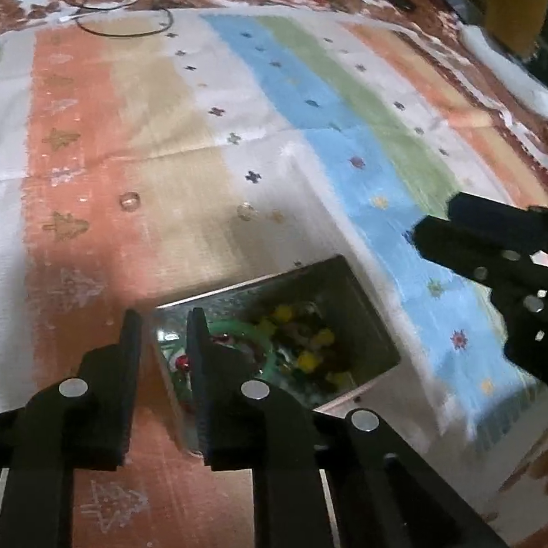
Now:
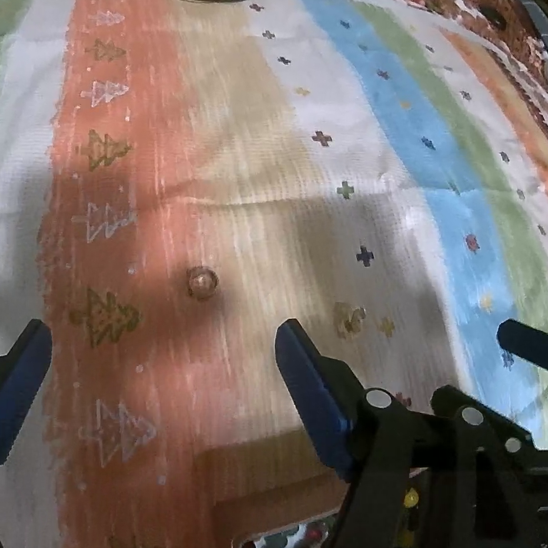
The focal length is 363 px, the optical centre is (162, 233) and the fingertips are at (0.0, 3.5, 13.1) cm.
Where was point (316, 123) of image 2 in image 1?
[212, 103]
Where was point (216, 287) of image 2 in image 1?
[140, 204]
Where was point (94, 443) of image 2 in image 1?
[59, 295]
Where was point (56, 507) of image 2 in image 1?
[32, 345]
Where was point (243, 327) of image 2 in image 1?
[160, 224]
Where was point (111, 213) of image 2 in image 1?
[68, 171]
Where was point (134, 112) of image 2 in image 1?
[81, 115]
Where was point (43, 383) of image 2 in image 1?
[25, 267]
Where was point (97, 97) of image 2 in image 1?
[55, 109]
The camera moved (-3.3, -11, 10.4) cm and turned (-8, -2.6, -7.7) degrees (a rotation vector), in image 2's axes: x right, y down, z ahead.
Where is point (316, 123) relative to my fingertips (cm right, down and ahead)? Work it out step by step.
In image 1: (212, 103)
Lens distortion: large, but it mostly cancels out here
With the camera's turn undone = (212, 103) rotated by (8, 2.6, 7.7) degrees = (254, 51)
Parallax in y = 51 - 123 = -72 px
Pixels from centre = 51 - 233 = -182 px
Depth = (focal length * move down - pixels from centre * move ahead) / parallax = (363 * (-11) - (-182) * 10.4) / (-72) = (-3993 - (-1892.8)) / (-72) = -2100.2 / (-72) = 29.2 cm
Right of the camera ~ 13.6 cm
Down from the camera ~ -9.8 cm
From the fingertips = (right, down, depth) - fingertips = (13.6, -9.8, 29.2) - (0.0, 3.5, 13.1) = (13.6, -13.3, 16.1) cm
Between the fingers? no
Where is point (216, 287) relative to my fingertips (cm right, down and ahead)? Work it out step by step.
In image 1: (140, 204)
Lens distortion: small
With the camera's turn undone = (140, 204) rotated by (8, 2.6, 7.7) degrees = (164, 151)
Parallax in y = 151 - 287 = -136 px
Pixels from centre = 151 - 233 = -82 px
Depth = (focal length * move down - pixels from centre * move ahead) / parallax = (363 * (-11) - (-82) * 10.4) / (-136) = (-3993 - (-852.8)) / (-136) = -3140.2 / (-136) = 23.1 cm
Right of the camera = (x - centre x) * depth / focal length = (216 - 162) * 23.1 / 363 = 3.4 cm
Down from the camera = (y - centre y) * depth / focal length = (287 - 233) * 23.1 / 363 = 3.4 cm
From the fingertips = (right, down, depth) - fingertips = (3.4, 3.4, 23.1) - (0.0, 3.5, 13.1) = (3.4, -0.1, 10.0) cm
Between the fingers? no
